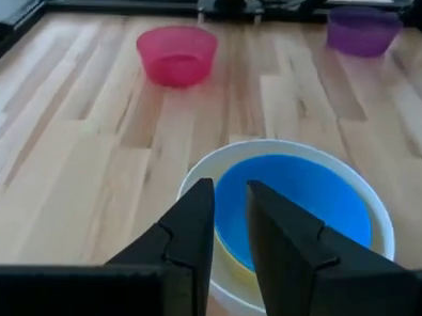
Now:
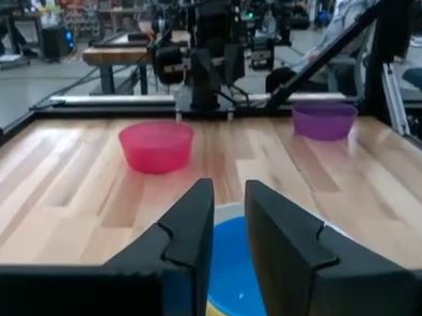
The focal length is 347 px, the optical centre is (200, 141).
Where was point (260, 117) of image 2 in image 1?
[291, 22]
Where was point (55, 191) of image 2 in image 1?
[72, 102]
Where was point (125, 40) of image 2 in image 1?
out of view
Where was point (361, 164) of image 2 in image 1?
[394, 89]
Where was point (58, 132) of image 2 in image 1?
[72, 30]
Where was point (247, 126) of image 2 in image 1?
[275, 32]
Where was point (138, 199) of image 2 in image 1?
[156, 116]
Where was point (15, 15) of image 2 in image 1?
out of view
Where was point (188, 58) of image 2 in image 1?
out of view
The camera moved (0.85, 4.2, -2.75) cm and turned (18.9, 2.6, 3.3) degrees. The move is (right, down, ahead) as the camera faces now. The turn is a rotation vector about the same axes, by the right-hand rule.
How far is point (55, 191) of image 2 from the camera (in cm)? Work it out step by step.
In image 1: (72, 102)
Lens distortion: small
With the camera's turn undone = (72, 102) rotated by (-18.9, -2.6, -3.3) degrees = (52, 226)
Disparity in y = 226 - 191 = 35 px
Pixels from centre = 226 - 141 = 85 px
Depth = (focal length * move down - pixels from centre * move ahead) / disparity = (347 * 4.2 - 85 * (-2.75)) / 35 = (1457.4 - (-233.75)) / 35 = 1691.15 / 35 = 48.3 cm
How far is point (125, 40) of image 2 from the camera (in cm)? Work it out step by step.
In image 1: out of view, so can't triangulate
Depth ~ 187.8 cm
